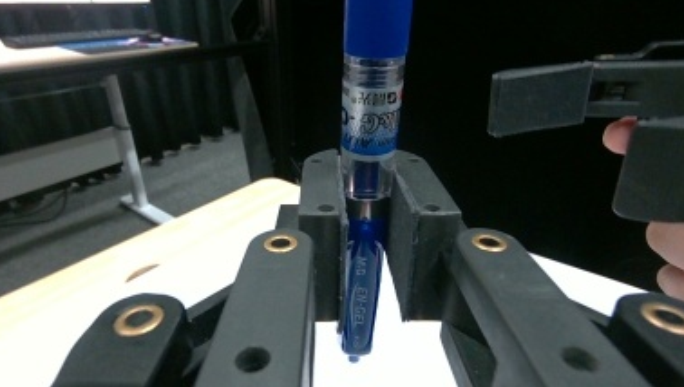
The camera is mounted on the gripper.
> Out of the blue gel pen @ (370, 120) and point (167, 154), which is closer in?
The blue gel pen @ (370, 120), by the look of it.
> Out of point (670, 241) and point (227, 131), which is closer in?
Point (670, 241), by the look of it.
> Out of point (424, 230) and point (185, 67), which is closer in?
Point (424, 230), by the look of it.
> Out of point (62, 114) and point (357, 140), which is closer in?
Point (357, 140), by the look of it.
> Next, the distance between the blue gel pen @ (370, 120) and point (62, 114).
Looks like 215.3 centimetres.
